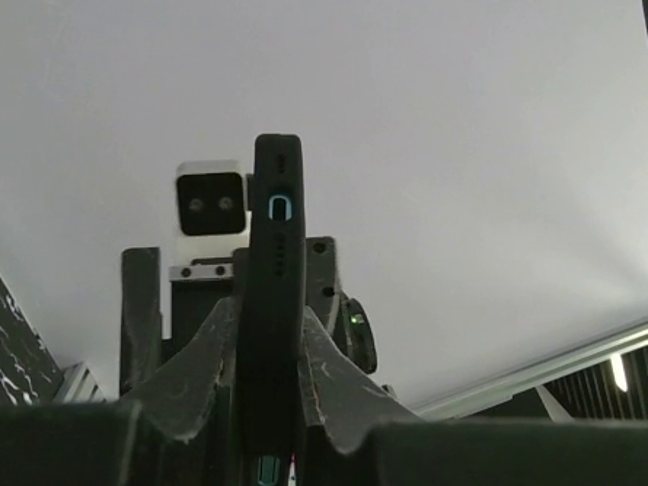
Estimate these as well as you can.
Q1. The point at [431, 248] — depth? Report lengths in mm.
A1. About 871mm.

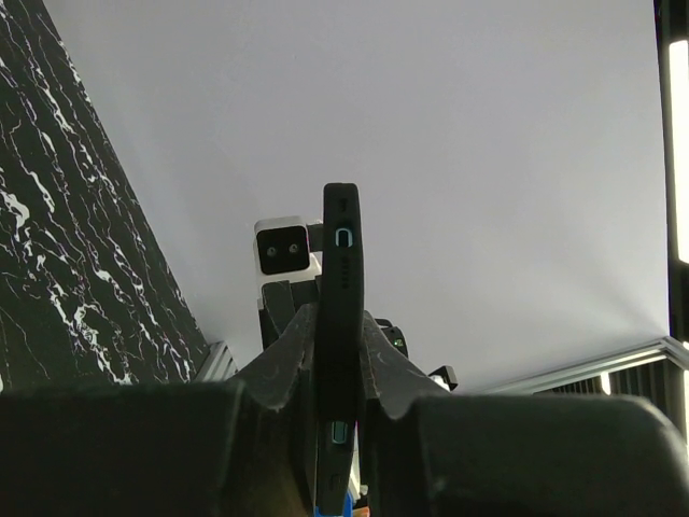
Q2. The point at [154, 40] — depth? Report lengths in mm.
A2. About 706mm.

